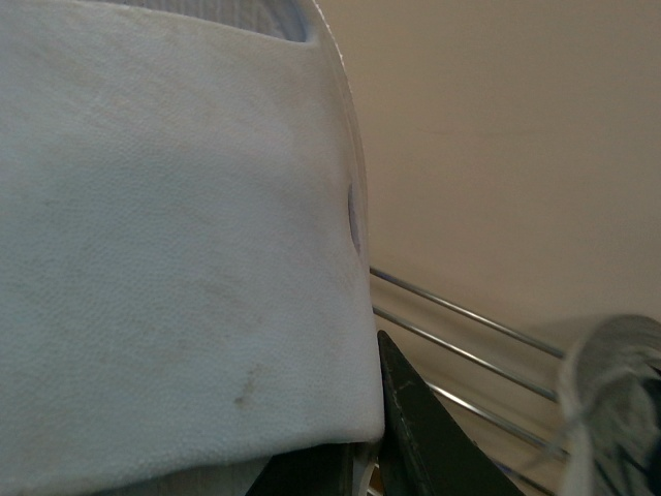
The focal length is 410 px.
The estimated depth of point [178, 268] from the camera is 6.1 cm.
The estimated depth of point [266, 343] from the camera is 6.3 cm.
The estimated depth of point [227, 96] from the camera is 7.2 cm.
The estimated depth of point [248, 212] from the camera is 6.7 cm.
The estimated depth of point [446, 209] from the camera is 46.5 cm.
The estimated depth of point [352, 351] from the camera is 7.4 cm.
